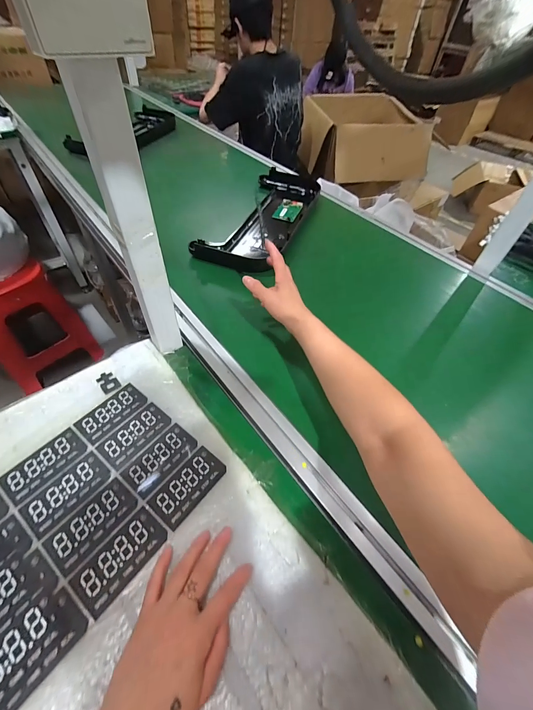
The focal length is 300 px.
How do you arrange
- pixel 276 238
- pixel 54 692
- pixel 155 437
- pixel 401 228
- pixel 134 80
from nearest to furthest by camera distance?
1. pixel 54 692
2. pixel 155 437
3. pixel 276 238
4. pixel 401 228
5. pixel 134 80

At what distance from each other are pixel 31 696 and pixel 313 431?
371mm

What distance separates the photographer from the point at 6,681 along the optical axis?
0.259 m

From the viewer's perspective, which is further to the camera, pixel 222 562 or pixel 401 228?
pixel 401 228

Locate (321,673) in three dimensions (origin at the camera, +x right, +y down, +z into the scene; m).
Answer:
(0.050, 0.291, 0.274)

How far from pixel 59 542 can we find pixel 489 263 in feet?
3.100

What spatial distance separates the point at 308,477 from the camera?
395 millimetres

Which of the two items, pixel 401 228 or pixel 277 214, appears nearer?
pixel 277 214

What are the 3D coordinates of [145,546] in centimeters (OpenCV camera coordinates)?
(-13.2, 21.0, 32.9)

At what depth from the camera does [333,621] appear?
0.299 metres

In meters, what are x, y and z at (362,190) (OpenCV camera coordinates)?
(0.579, -0.995, 1.813)

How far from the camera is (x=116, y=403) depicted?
438 mm

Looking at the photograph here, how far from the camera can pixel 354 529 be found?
361mm

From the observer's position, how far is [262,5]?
126.0 centimetres

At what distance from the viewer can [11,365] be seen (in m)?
1.229

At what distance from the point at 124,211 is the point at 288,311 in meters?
0.238

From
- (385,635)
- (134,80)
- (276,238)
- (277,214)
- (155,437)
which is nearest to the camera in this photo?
(385,635)

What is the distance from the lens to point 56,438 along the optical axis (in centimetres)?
39.8

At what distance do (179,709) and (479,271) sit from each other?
2.930 feet

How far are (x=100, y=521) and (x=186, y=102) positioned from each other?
79.63 inches

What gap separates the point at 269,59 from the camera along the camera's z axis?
132.1cm

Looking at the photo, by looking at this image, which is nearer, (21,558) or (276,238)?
(21,558)

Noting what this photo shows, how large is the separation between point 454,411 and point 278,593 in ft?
1.459
